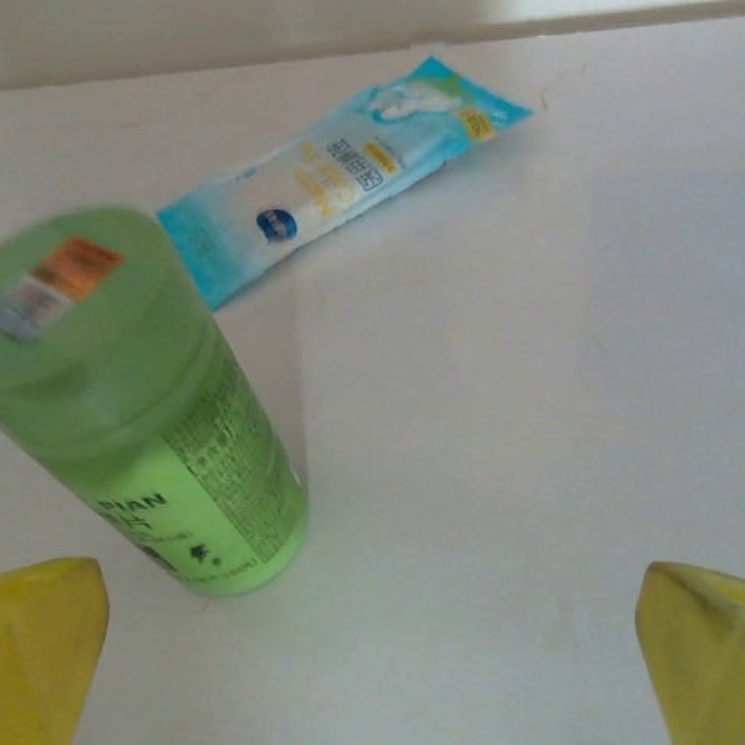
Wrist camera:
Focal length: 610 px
gripper advance to level with the green cylinder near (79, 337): 2.7 cm
gripper translation to the blue-and-white packet: 6.5 cm to the left, 0.5 cm up, 21.9 cm forward
hand lateral shift for the green cylinder: 5.1 cm to the left
